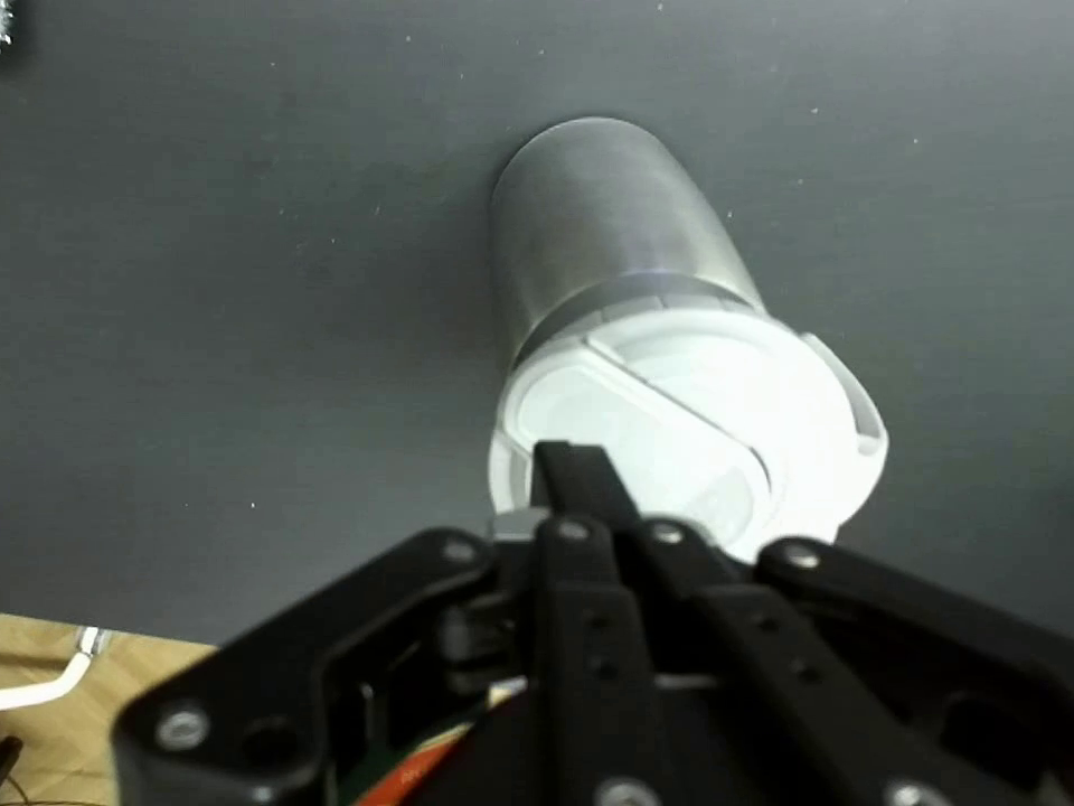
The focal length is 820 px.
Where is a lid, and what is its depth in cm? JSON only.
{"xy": [727, 412], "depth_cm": 18.7}
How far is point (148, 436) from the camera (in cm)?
50.2
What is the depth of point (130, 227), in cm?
43.8
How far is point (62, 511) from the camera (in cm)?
53.6
